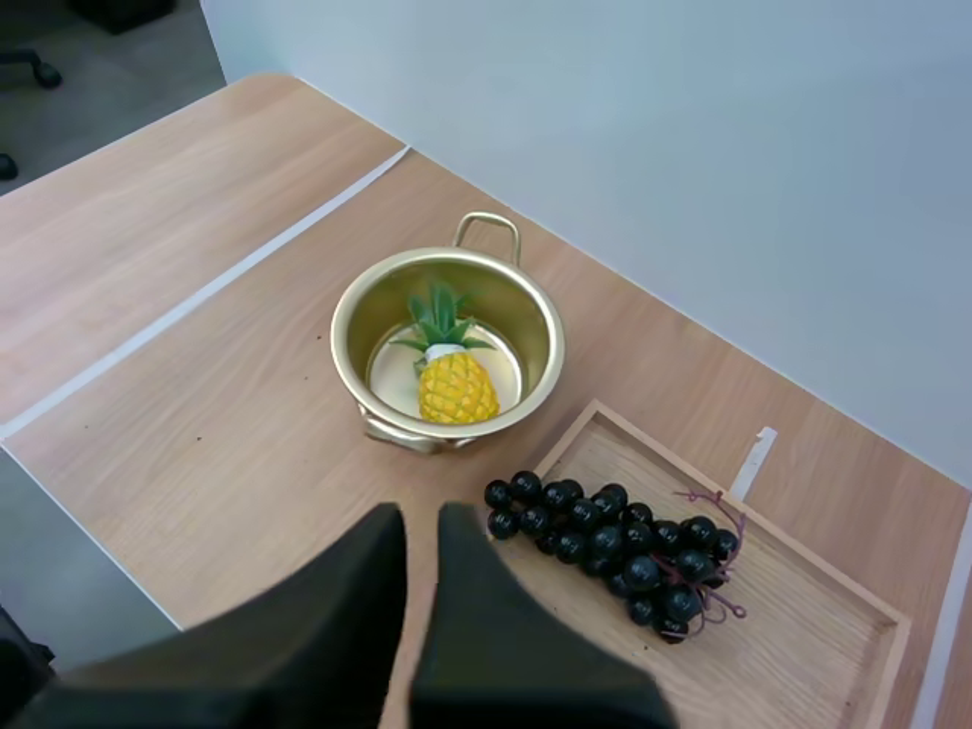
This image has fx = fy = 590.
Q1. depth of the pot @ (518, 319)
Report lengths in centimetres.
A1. 46.6 cm

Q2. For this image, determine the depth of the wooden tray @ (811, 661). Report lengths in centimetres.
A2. 38.6 cm

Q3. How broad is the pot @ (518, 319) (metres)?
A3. 0.163 m

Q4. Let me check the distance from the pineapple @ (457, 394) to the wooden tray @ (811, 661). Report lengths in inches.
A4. 11.6 in

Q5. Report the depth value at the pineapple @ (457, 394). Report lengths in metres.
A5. 0.410 m

